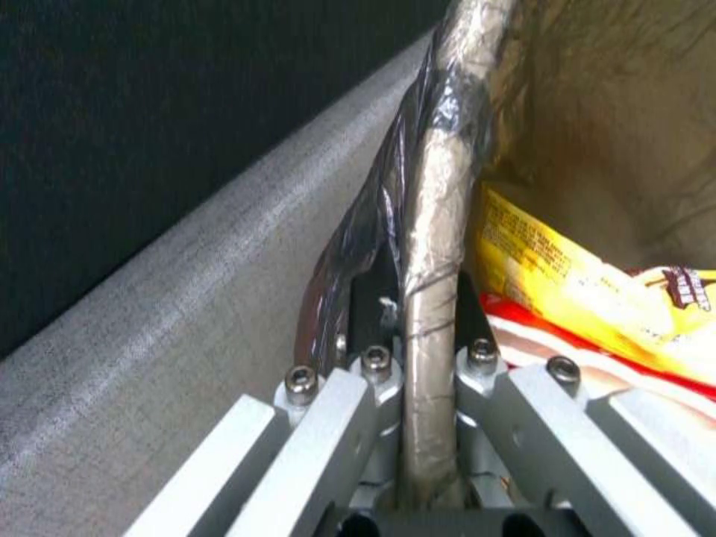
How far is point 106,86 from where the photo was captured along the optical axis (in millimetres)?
170

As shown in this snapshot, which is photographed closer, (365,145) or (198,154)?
(198,154)

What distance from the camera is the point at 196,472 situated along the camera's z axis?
0.227 feet

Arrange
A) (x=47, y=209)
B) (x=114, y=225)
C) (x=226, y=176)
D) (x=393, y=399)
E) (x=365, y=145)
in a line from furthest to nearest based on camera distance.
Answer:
(x=365, y=145) > (x=226, y=176) > (x=114, y=225) > (x=47, y=209) > (x=393, y=399)

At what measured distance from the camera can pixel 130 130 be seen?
0.19 m

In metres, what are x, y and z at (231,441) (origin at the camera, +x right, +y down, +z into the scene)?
(-0.026, 0.027, 0.075)

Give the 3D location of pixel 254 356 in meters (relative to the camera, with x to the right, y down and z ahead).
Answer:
(-0.085, 0.054, 0.306)

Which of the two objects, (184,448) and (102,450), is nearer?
(102,450)

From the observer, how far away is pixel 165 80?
0.19 meters

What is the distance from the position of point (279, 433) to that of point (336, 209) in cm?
23.4

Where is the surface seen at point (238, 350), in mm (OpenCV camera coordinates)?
(-91, 47, 283)

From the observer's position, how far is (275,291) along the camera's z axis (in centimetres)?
28.9

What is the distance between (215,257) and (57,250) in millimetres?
80

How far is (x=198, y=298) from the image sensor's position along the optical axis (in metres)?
0.23

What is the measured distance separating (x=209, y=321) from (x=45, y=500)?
4.48 inches

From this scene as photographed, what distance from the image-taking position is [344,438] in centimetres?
7.6

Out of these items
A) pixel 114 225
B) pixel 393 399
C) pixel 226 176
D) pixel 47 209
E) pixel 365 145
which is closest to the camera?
pixel 393 399

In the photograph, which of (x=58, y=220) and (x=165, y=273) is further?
(x=165, y=273)

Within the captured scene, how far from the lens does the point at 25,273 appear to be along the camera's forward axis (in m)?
0.18

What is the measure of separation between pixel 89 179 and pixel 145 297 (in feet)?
0.20

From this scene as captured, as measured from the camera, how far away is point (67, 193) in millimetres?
177

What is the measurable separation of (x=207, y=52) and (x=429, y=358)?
17.9 cm

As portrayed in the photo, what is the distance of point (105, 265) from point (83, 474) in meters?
0.10
